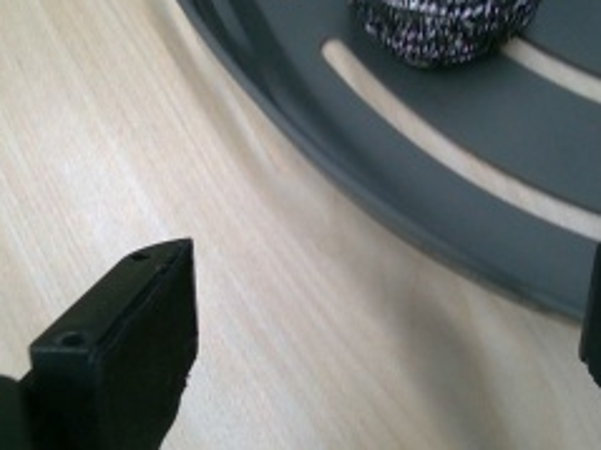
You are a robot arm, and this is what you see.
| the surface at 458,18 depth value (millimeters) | 137 |
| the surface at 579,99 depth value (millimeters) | 161 |
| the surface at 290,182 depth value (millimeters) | 176 |
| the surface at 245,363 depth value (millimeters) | 173 |
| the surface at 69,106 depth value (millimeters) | 193 |
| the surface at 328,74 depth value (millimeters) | 176 |
